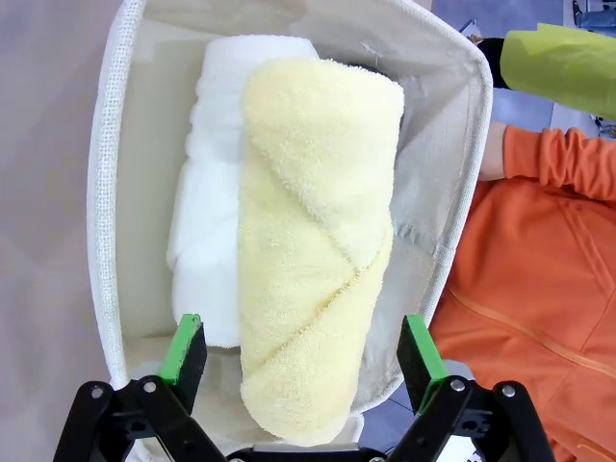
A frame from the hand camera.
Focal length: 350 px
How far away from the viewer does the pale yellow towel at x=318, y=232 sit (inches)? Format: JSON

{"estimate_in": 6}

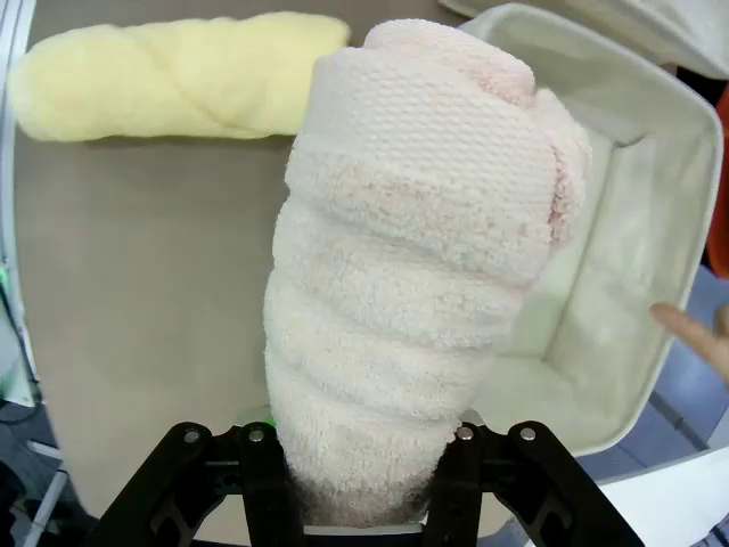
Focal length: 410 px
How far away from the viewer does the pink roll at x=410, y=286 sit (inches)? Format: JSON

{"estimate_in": 3}

